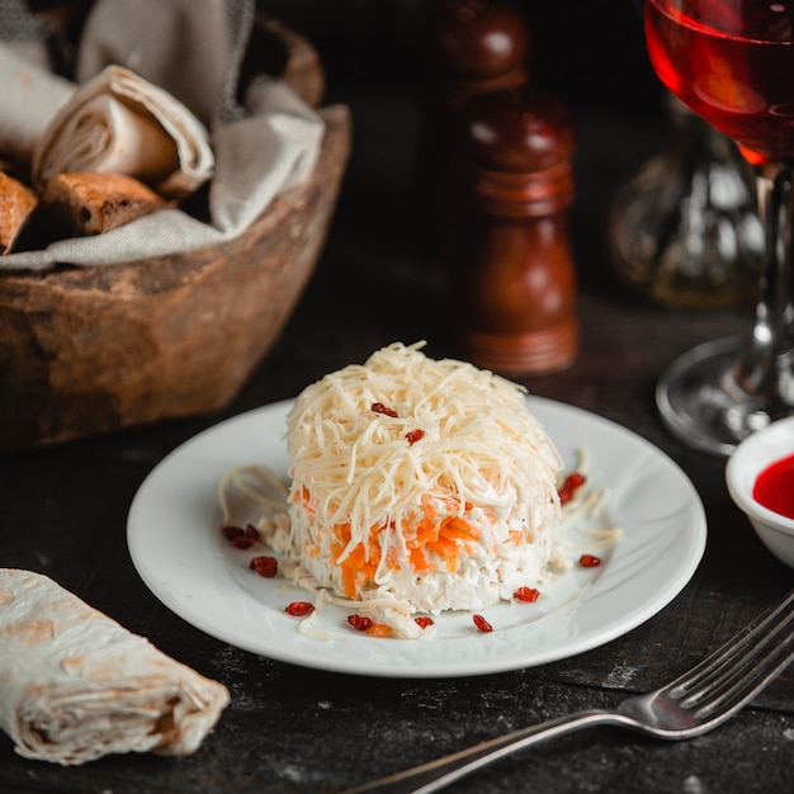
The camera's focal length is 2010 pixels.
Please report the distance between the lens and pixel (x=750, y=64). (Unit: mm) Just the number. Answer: 764
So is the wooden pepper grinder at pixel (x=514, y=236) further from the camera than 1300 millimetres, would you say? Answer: no
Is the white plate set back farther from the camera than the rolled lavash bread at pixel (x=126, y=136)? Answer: no
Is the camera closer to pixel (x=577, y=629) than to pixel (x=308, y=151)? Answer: yes
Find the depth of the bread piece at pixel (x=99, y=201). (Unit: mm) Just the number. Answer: 793
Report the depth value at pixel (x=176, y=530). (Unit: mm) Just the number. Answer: 754
